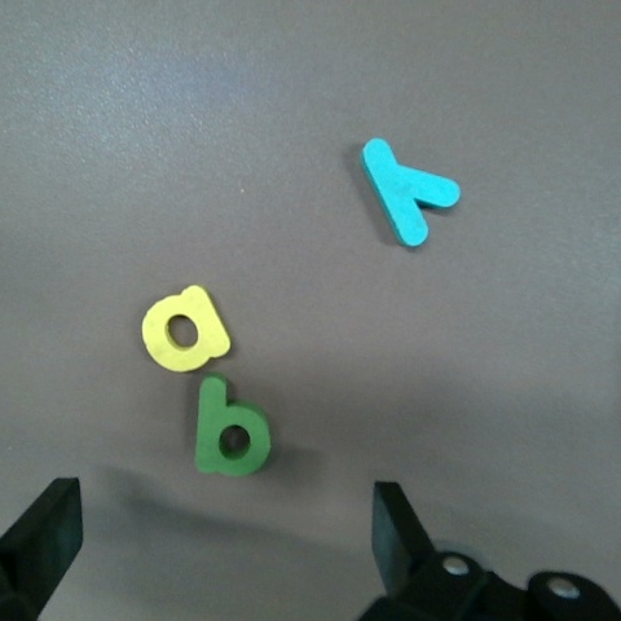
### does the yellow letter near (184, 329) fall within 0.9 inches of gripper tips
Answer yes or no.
No

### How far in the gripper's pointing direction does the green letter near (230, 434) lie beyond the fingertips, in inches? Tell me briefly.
0.4 inches more.

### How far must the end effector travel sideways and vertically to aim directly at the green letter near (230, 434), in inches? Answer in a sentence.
It needs 0.0 inches to the left and 0.7 inches up.

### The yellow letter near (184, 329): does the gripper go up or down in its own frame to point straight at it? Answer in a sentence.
For pointing at the yellow letter near (184, 329), the required vertical shift in the tool frame is up.

